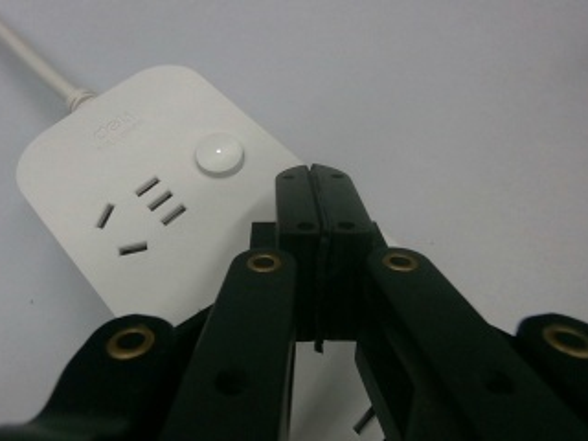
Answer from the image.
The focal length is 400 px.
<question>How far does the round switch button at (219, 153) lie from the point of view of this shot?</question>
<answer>12.0 cm</answer>
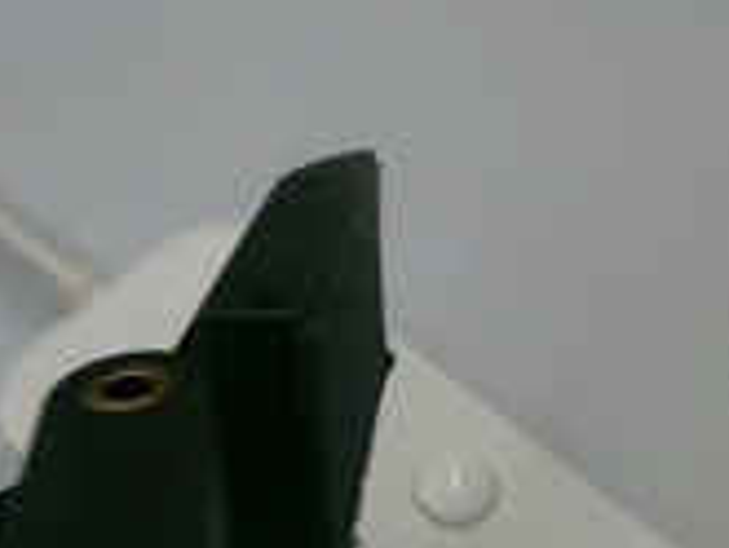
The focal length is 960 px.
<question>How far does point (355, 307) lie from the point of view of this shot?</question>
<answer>9.5 cm</answer>
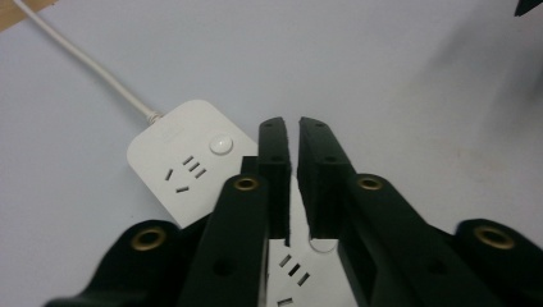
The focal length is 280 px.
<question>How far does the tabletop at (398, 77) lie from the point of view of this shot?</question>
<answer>24.6 cm</answer>
